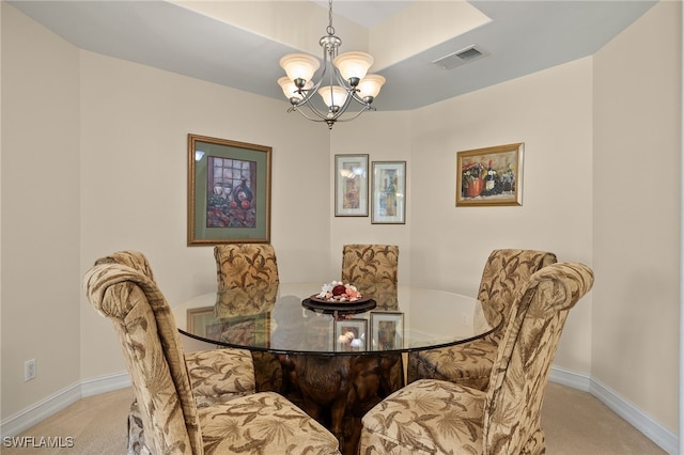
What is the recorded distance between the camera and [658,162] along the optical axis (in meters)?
2.14

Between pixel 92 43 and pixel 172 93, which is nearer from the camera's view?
pixel 92 43

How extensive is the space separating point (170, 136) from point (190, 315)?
1.77m

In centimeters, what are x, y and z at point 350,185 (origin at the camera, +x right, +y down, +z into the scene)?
(9, -46, 404)

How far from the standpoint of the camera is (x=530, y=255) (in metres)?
2.21

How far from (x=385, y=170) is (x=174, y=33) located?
2.32 m

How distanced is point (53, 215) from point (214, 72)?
1.56 metres

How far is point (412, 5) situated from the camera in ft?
8.89

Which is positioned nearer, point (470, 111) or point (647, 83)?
point (647, 83)

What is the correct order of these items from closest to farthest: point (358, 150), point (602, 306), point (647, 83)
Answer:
point (647, 83), point (602, 306), point (358, 150)

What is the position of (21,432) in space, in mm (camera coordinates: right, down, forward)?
(-1865, 1192, 2150)

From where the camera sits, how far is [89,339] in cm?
268

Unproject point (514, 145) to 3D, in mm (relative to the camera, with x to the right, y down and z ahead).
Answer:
(1468, -695, 3139)

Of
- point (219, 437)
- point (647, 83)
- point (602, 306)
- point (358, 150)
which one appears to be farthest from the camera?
point (358, 150)

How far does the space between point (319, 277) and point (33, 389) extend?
7.94 feet

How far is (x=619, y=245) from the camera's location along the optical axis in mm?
2453

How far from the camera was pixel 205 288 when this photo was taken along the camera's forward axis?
323 cm

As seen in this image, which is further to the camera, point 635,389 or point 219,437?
point 635,389

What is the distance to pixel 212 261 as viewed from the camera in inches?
128

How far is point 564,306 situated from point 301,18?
2.51m

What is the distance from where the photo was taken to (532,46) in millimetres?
2549

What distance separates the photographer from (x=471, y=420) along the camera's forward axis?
1.30 m

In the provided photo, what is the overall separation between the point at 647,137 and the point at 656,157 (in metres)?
0.15
